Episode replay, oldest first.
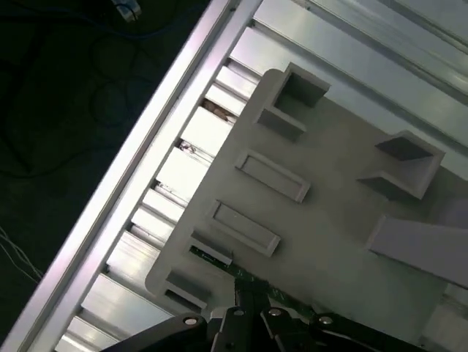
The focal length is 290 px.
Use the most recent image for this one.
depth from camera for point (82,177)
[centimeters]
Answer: 105.0 centimetres.
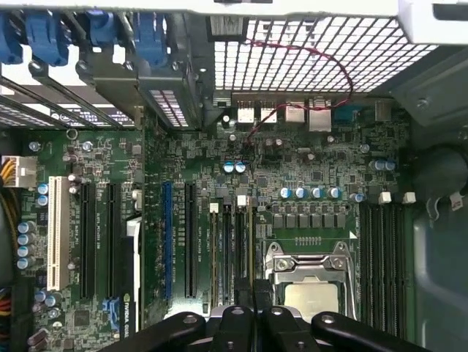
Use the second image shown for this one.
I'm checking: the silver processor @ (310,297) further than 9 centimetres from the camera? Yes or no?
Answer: Yes.
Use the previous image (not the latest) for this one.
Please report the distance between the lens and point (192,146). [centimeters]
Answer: I'd say 24.2 centimetres.
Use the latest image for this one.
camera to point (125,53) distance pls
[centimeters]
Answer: Roughly 12.6 centimetres from the viewpoint.
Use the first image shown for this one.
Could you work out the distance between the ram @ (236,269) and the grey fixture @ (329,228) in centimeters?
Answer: The distance is about 8.2 centimetres.
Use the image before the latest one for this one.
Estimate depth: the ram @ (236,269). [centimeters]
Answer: Depth: 22.5 centimetres.
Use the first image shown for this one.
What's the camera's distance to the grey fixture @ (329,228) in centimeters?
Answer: It's about 23.4 centimetres away.
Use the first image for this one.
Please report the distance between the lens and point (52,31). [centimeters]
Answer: Maybe 105.6 centimetres.
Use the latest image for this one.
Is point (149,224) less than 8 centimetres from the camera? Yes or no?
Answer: No.
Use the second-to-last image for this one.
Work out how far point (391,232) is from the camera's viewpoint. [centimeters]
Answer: About 21.6 centimetres from the camera.
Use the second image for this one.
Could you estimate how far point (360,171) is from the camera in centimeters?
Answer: The camera is 24.3 centimetres from point (360,171).
